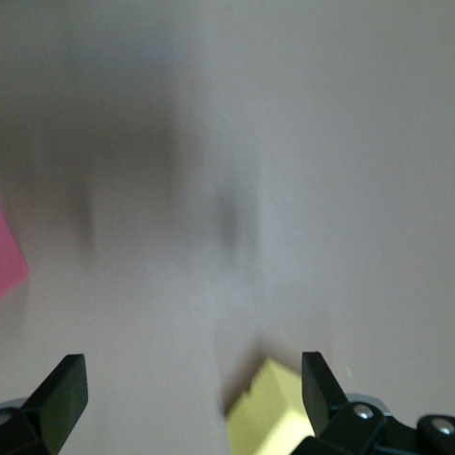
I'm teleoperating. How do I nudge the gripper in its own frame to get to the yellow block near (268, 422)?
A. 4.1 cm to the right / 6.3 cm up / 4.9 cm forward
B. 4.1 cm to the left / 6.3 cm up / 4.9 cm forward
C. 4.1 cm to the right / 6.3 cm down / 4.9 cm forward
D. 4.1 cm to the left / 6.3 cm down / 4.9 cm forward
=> C. 4.1 cm to the right / 6.3 cm down / 4.9 cm forward
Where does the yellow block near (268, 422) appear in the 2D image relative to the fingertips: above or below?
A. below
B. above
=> A. below
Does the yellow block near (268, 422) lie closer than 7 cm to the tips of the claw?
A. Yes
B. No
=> B. No
